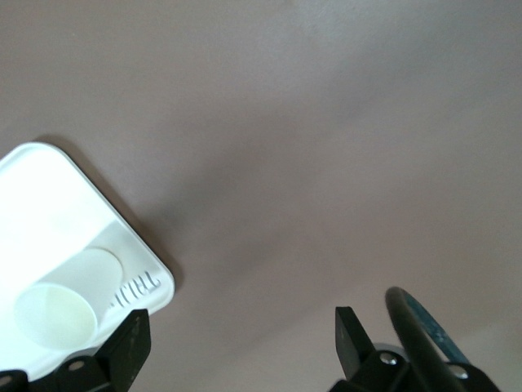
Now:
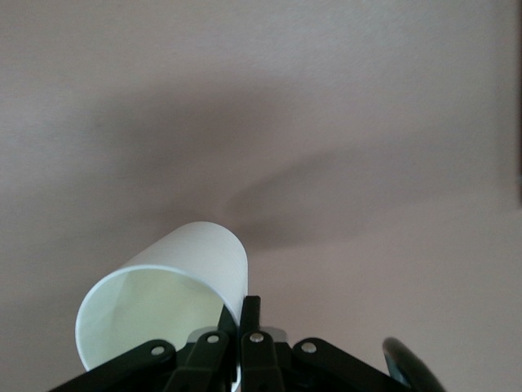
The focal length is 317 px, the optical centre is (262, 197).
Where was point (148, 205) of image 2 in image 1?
[365, 88]
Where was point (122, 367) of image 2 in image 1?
on the gripper
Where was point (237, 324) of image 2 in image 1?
on the gripper
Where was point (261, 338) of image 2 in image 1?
on the gripper
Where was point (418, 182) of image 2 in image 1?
out of view
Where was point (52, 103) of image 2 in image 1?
[279, 25]
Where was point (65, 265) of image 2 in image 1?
[305, 169]
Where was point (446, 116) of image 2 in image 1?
out of view
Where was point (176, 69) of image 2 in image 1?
out of view
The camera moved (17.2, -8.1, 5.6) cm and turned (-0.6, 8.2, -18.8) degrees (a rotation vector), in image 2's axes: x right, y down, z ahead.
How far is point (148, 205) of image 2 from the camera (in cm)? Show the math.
Match in image 1: (365, 88)
Lens distortion: small
Without the rotation = (365, 88) rotated by (0.6, -8.2, 18.8) degrees = (346, 119)
Disparity in x = 346 − 148 = 198 px
Pixels from centre = 346 − 262 = 84 px
Depth = (focal length × move right − pixels from centre × move ahead) ÷ disparity = (317 × 17.2 − 84 × 5.6) ÷ 198 = (5452.4 − 470.4) ÷ 198 = 4982 ÷ 198 = 25.2 cm
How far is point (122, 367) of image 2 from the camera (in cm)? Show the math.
Match in image 1: it moves with the camera, so can't triangulate
Depth by eye ≈ 10.1 cm
